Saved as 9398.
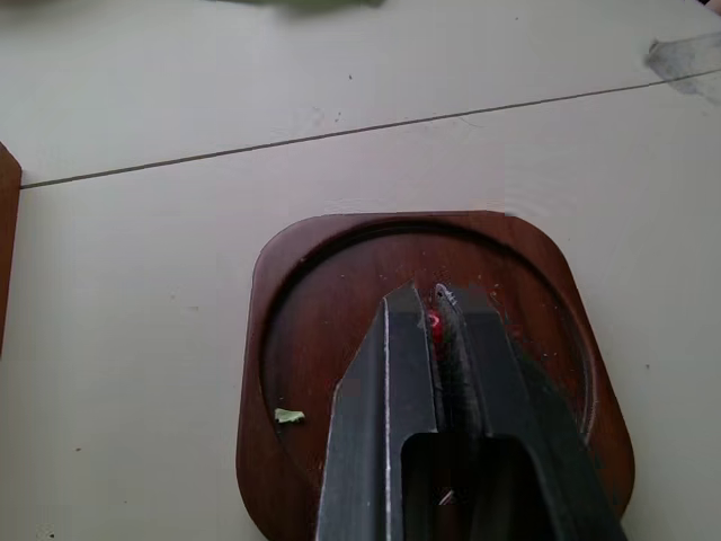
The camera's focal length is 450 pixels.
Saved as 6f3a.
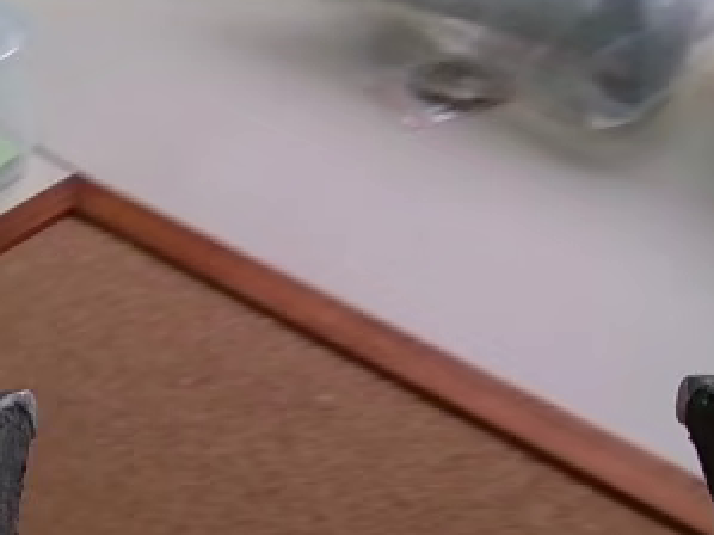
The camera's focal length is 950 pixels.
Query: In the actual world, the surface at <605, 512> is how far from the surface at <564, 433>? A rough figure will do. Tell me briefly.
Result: Around 0.03 m.
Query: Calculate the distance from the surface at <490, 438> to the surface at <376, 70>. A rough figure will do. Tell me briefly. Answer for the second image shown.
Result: Straight line: 0.24 m.
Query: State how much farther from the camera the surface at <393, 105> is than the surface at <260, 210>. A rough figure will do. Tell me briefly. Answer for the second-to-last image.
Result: Something like 0.05 m.
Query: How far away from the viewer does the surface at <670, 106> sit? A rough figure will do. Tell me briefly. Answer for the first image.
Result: About 0.24 m from the camera.
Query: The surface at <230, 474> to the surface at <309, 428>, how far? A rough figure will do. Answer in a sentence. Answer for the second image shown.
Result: That's roughly 0.03 m.
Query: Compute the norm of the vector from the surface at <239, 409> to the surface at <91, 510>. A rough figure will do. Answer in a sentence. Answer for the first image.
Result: My estimate is 0.05 m.
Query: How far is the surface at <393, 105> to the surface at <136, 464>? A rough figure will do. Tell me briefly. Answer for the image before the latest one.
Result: Around 0.19 m.
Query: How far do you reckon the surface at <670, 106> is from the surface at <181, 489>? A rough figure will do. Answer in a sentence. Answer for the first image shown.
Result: That's roughly 0.29 m.
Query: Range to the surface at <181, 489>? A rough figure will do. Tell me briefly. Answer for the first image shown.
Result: Close to 0.12 m.
